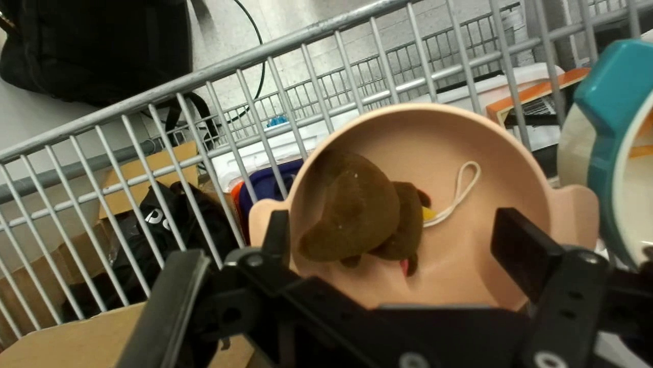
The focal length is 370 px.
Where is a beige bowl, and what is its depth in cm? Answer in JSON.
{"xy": [418, 138], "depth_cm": 18.1}
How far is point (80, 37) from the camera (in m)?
0.60
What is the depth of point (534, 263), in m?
0.13
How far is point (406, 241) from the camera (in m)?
0.19
